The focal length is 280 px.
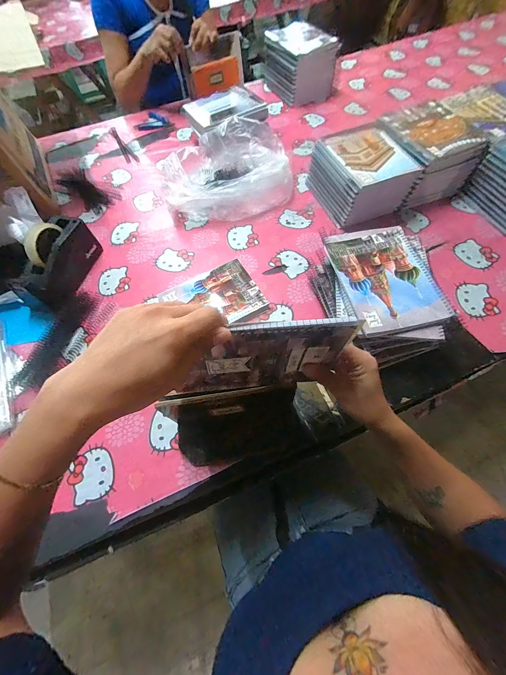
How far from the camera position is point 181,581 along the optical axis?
3.677 ft

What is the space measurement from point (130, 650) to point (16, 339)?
1.273m

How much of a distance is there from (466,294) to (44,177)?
1.167 meters

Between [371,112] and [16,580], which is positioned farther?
[371,112]

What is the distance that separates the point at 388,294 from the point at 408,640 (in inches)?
16.02

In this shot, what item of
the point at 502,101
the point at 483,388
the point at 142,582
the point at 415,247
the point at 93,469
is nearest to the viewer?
the point at 93,469

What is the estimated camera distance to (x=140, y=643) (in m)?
1.061

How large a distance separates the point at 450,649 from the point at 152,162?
43.47 inches

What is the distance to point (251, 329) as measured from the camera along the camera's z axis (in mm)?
256

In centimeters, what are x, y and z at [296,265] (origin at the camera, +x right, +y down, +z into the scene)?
(9.8, -16.5, 63.0)

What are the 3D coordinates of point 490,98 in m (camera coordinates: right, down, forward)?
(0.592, -0.595, 0.689)

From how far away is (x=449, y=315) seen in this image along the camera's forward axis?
1.434ft

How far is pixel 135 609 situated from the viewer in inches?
43.42

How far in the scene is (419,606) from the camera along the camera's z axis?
203mm

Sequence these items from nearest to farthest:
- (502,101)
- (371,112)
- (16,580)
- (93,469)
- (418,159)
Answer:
1. (16,580)
2. (93,469)
3. (418,159)
4. (502,101)
5. (371,112)

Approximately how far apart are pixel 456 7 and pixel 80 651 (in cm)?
357.2

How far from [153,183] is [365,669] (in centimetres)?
98.7

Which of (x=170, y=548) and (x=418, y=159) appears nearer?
(x=418, y=159)

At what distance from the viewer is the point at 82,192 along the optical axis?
0.813 m

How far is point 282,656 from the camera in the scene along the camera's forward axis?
20.5 centimetres

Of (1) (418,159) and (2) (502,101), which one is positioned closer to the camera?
(1) (418,159)

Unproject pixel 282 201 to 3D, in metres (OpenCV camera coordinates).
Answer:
(0.079, -0.359, 0.733)

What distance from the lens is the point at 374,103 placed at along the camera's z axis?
3.151ft
